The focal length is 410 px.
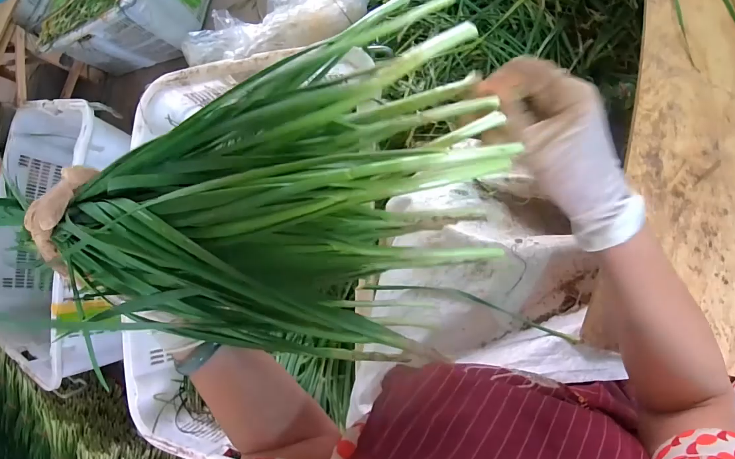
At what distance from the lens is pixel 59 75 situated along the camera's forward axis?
106.4 cm

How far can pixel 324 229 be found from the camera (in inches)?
8.61

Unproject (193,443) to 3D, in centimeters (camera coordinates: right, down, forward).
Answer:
(-32.0, 37.7, 60.4)

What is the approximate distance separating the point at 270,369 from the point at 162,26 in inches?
39.48

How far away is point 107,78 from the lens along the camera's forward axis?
1179 millimetres

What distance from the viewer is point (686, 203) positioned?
31.1cm

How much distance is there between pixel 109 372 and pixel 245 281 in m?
1.219

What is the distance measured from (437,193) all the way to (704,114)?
0.320 metres

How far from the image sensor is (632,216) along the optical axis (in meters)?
0.205

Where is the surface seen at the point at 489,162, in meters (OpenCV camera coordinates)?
(0.059, -0.032, 0.189)

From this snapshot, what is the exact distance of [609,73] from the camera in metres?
0.588

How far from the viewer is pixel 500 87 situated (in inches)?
8.08

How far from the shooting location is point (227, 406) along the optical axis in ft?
0.960

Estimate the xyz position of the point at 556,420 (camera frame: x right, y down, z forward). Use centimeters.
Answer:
(11.5, 12.2, 21.6)

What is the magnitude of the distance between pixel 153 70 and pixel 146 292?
115.7 cm

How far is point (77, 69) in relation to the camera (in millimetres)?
1005

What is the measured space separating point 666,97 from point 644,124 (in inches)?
1.89
